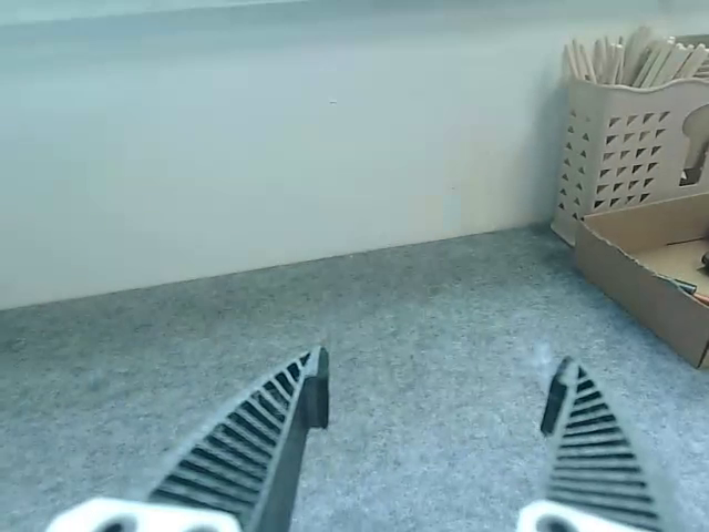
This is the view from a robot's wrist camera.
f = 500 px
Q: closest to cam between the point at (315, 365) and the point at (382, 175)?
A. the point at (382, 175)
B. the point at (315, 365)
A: B. the point at (315, 365)
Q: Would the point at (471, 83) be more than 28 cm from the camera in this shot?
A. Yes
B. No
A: A. Yes
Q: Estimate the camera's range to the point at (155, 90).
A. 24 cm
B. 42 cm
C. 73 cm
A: B. 42 cm
